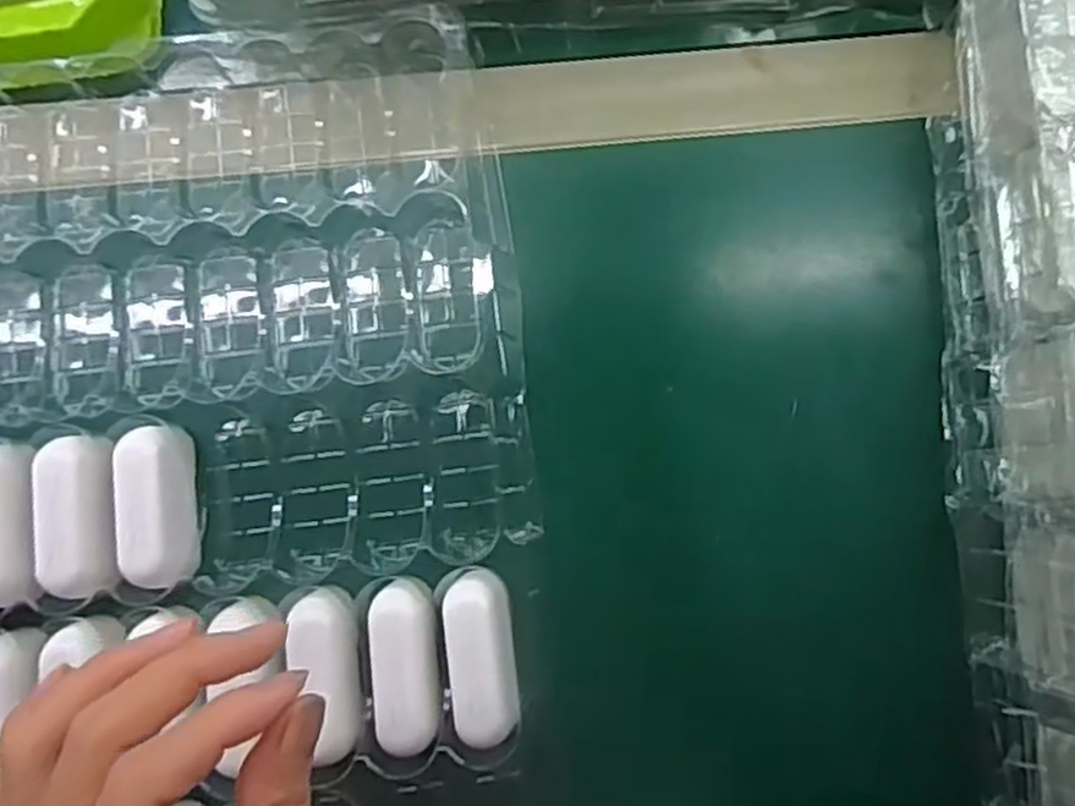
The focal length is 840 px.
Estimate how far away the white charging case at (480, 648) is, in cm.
32.5
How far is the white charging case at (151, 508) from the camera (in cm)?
34.1
